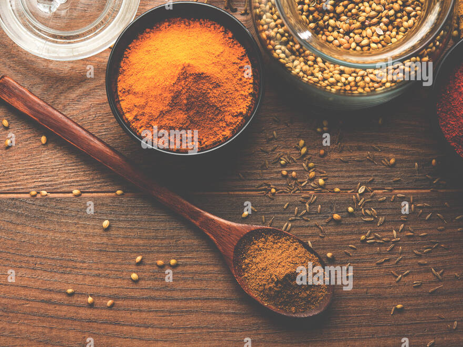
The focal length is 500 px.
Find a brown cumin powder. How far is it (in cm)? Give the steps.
Location: (279, 272)
Endpoints: (245, 242), (317, 306)
Size in pixels = √((317 - 245)² + (306 - 242)²) = 96 px
Real size ≈ 5.1 cm
Distance from the camera = focal length × real size / size in pixels = 500 × 5.1 / 96 = 26.6 cm
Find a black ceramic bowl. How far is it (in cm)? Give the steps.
Location: (183, 13)
Endpoints: (107, 67), (261, 54)
Size in pixels = √((261 - 107)² + (67 - 54)²) = 155 px
Real size ≈ 7.9 cm
Distance from the camera = focal length × real size / size in pixels = 500 × 7.9 / 155 = 25.5 cm
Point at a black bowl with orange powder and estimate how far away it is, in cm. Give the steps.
Location: (185, 78)
Endpoints: (108, 101), (261, 56)
Size in pixels = √((261 - 108)² + (101 - 56)²) = 159 px
Real size ≈ 8.0 cm
Distance from the camera = focal length × real size / size in pixels = 500 × 8.0 / 159 = 25.2 cm
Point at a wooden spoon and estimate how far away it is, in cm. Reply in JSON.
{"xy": [139, 179], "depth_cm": 26.7}
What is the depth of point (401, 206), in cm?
27.2
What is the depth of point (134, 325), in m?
0.272
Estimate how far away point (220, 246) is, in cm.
26.7
